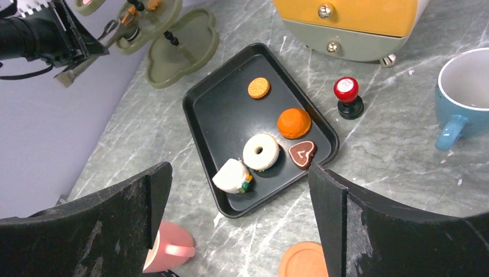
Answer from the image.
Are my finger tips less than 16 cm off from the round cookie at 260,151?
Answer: nope
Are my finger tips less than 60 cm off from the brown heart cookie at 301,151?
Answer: yep
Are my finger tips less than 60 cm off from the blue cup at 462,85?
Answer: yep
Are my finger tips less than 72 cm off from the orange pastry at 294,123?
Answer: yep
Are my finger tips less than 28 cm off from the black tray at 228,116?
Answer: nope
